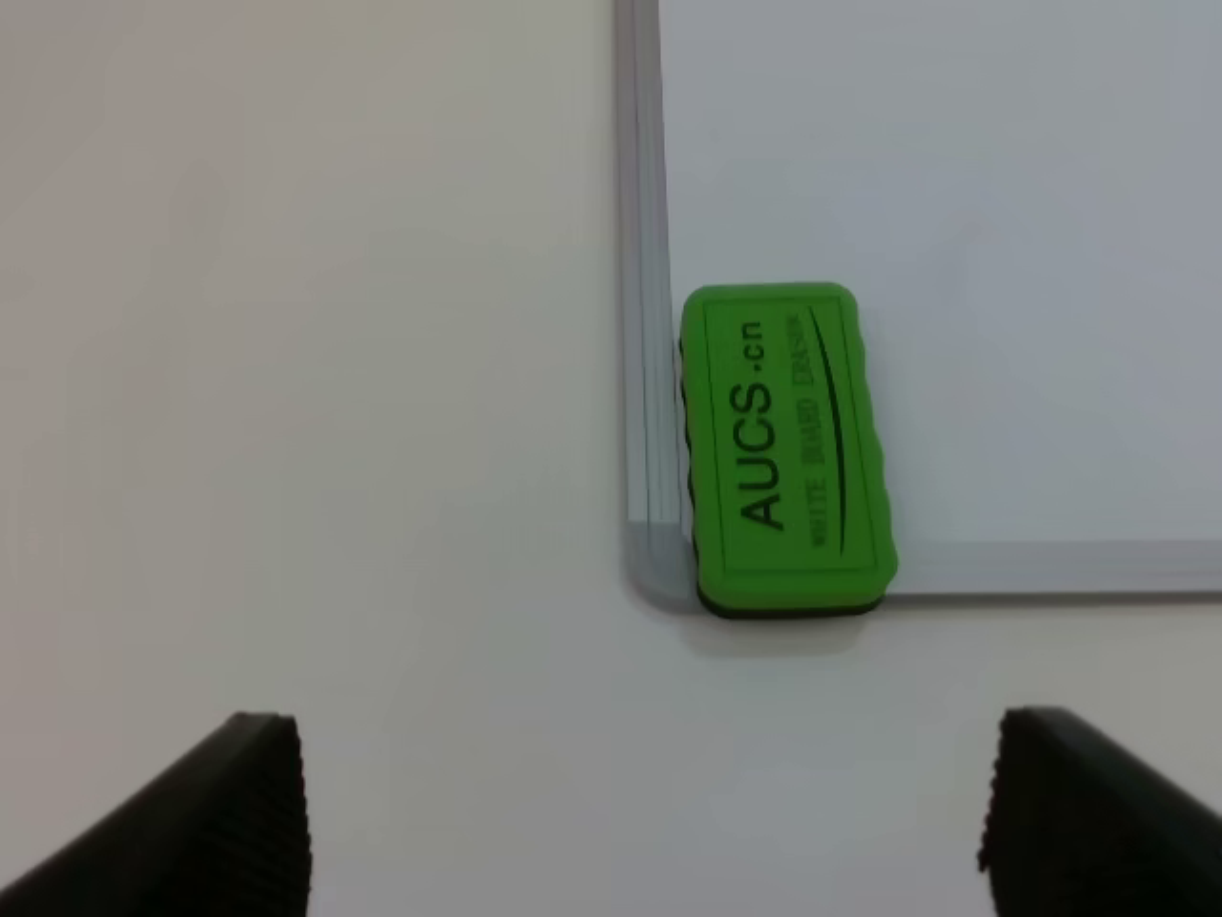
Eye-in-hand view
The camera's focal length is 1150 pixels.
What's the depth of the eraser seen at <791, 524> in this frame? In centimeters, please. 35.0 cm or so.
Please work out how wide the eraser seen at <791, 524> is. In centimeters, please. The eraser seen at <791, 524>: about 5.9 cm.
